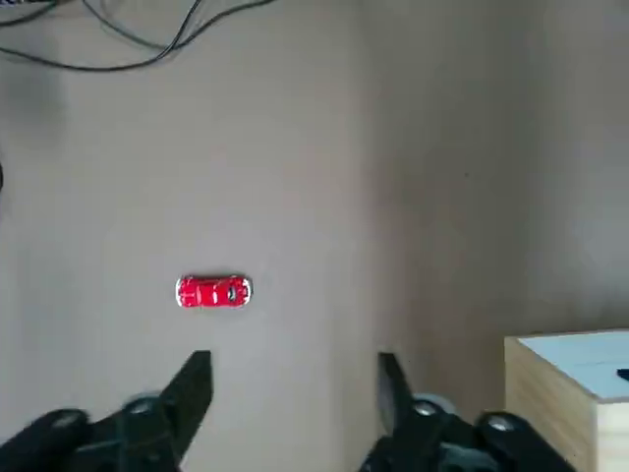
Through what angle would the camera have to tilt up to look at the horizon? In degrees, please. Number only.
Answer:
85
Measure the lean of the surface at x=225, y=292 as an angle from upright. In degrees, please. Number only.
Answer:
83
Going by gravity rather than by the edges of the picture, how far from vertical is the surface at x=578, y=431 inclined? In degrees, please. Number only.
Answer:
1
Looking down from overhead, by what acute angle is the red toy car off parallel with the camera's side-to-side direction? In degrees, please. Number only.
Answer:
1
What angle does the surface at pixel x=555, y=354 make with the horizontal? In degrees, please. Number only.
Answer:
89
